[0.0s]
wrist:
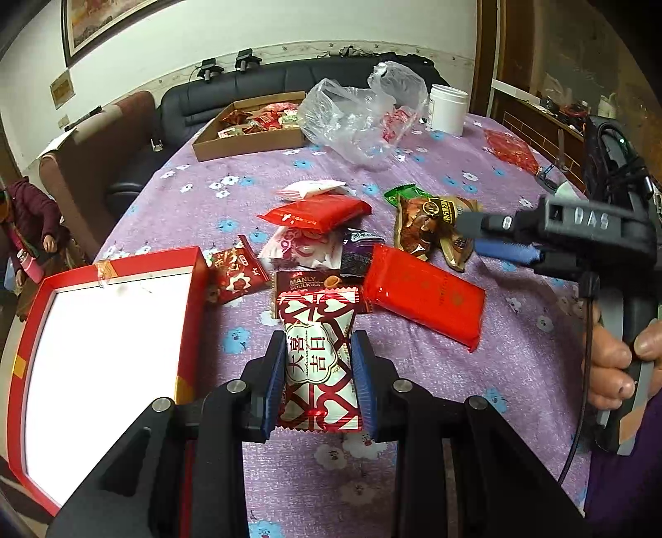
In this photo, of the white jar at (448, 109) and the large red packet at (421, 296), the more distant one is the white jar.
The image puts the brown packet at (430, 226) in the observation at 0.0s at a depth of 20.8 cm.
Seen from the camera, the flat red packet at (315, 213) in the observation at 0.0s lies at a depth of 20.9 cm.
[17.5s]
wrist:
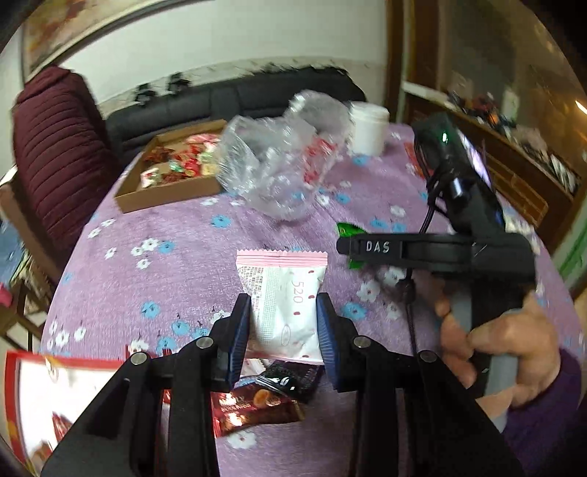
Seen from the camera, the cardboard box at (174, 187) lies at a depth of 32.6 cm.
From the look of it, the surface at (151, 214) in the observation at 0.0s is 29.2 cm from the camera.
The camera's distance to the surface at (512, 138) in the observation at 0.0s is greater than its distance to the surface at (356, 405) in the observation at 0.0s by 32.8 cm.
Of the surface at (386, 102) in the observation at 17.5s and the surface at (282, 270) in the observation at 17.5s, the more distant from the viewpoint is the surface at (386, 102) in the observation at 17.5s.
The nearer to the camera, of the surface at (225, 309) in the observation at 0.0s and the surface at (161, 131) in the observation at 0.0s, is the surface at (225, 309) in the observation at 0.0s.
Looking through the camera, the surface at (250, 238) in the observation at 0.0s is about 25.3 cm away.
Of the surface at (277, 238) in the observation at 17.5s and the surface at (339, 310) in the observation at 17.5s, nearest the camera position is the surface at (339, 310) in the observation at 17.5s.
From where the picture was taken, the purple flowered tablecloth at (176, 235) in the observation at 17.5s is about 28.7 cm away.
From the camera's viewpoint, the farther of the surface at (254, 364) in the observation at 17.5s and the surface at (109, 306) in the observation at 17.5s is the surface at (109, 306) in the observation at 17.5s.
